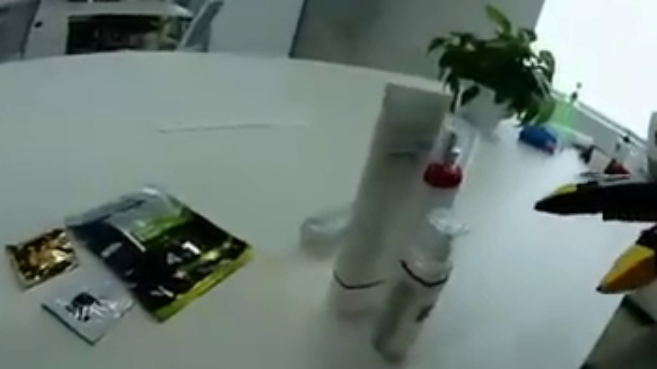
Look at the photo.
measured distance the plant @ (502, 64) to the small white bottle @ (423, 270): 92.5 cm
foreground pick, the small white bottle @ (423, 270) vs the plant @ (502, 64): the small white bottle
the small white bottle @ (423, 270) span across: 3.0 cm
